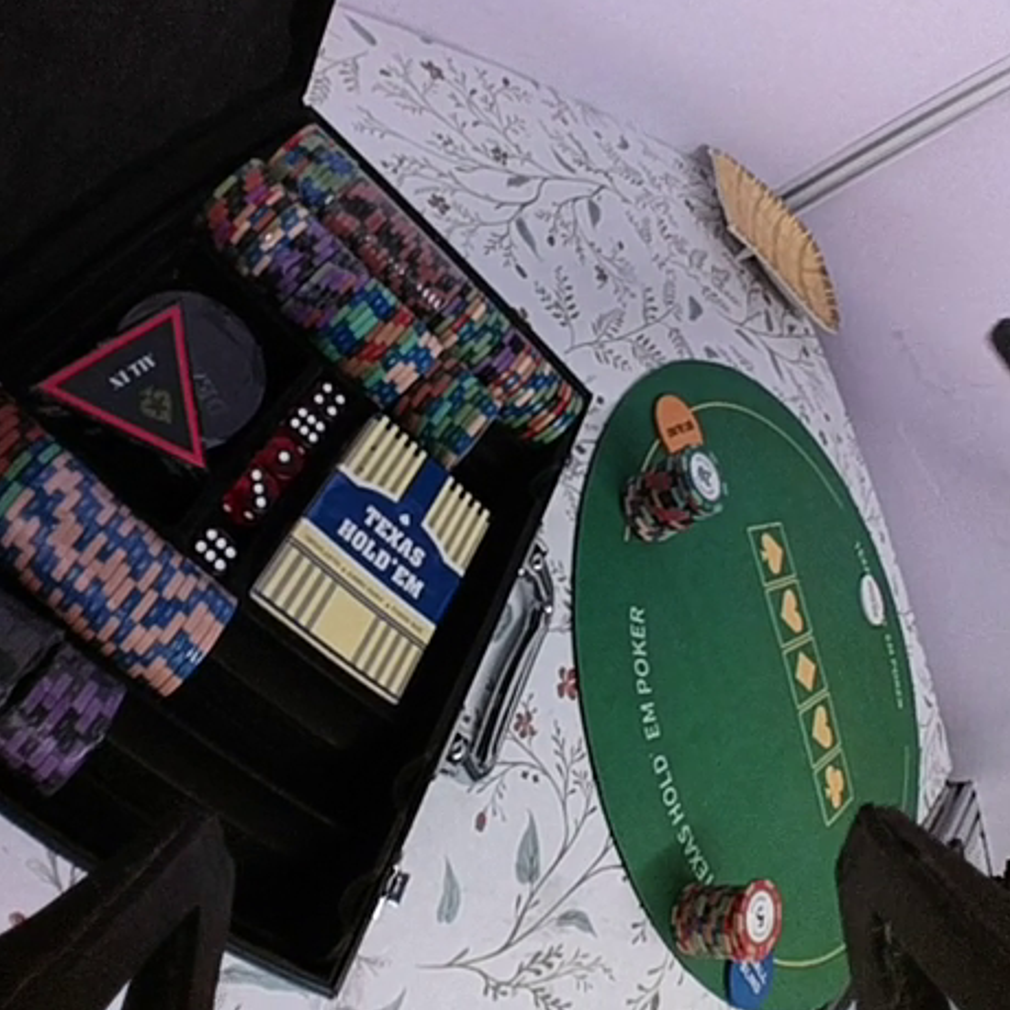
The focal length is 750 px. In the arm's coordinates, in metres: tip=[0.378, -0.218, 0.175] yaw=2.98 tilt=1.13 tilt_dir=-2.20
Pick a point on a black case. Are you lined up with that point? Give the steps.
Black case: at (45, 117)
Going straight down, the gripper lands at: (170, 828)
Offset right in the image ≈ -0.108 m
Offset up in the image ≈ 0.168 m
Image right, in the arm's axes = (cos(yaw), sin(yaw)) = (cos(2.98), sin(2.98)) = (-0.987, 0.161)
Image up, in the arm's axes = (-sin(yaw), cos(yaw)) = (-0.161, -0.987)
Move = offset right · image right + offset up · image up = -0.108 · (-0.987, 0.161) + 0.168 · (-0.161, -0.987) = (0.080, -0.183) m
Goal = tip + move = (0.378, -0.218) + (0.080, -0.183) = (0.458, -0.401) m
Distance to move = √(0.080² + (-0.183)²) = 0.200 m
Lined up (within 0.02 m)? 0.200 ≥ 0.02, so no
